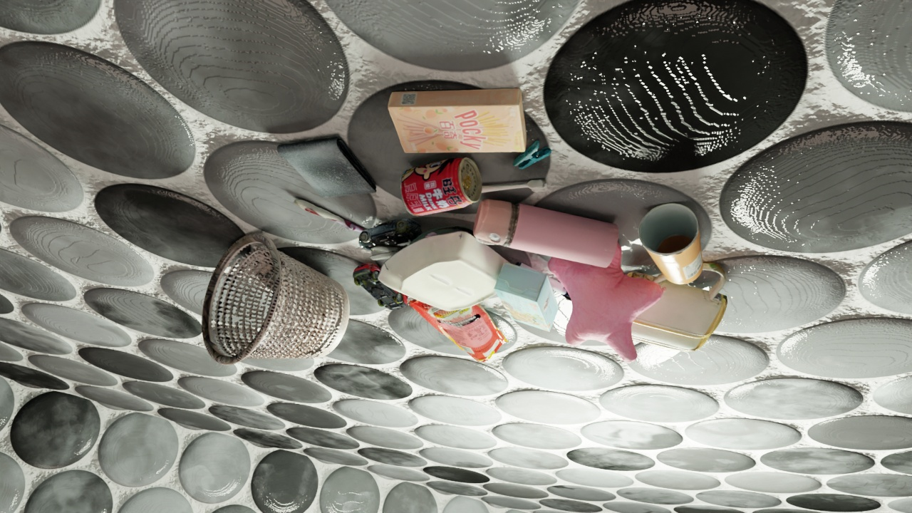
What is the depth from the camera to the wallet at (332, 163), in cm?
92.1
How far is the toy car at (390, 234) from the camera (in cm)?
102.8
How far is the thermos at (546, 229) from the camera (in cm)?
94.0
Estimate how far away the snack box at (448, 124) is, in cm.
78.8
